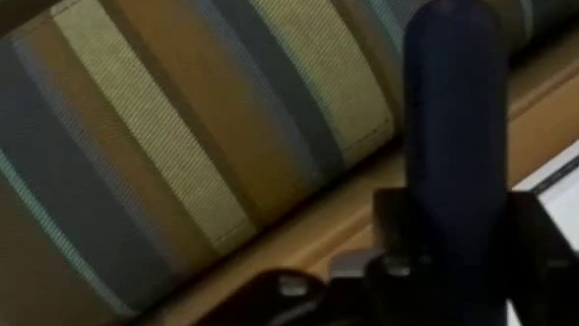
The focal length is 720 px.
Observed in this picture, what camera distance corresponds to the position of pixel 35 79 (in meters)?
0.271

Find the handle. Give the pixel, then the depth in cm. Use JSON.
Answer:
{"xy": [454, 105], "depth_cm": 16.2}

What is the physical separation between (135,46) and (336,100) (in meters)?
0.078

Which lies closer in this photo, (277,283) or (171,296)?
(277,283)

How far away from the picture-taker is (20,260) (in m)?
0.271

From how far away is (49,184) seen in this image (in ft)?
0.885

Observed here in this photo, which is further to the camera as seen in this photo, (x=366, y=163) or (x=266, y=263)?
(x=366, y=163)

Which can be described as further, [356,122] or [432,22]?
[356,122]

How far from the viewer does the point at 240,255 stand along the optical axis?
0.960 ft

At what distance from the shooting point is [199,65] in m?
0.271

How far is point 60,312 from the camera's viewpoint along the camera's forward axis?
0.278 meters

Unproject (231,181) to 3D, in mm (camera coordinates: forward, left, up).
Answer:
(279, 22, -7)

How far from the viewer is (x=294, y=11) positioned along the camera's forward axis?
271 mm

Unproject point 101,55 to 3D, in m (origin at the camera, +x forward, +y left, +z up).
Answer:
(0.271, 0.069, 0.040)

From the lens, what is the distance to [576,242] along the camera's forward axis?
0.771 ft

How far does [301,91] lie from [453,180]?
0.395 feet

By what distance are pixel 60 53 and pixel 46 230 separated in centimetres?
6.6

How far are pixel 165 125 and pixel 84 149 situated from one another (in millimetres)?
31
